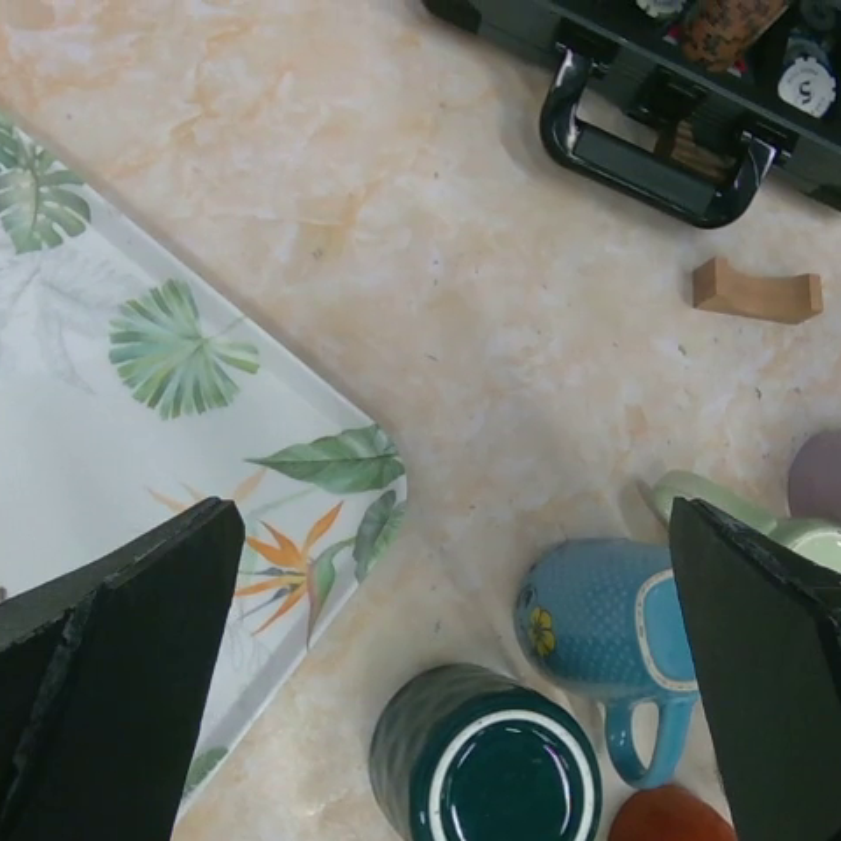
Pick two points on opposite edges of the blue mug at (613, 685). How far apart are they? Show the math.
True size ≈ 12.3 cm
Opposite edges: (581, 540), (636, 787)
Size in pixels = √((636 − 581)² + (787 − 540)²) = 253 px
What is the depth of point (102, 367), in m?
0.368
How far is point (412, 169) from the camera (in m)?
0.440
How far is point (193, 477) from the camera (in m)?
0.369
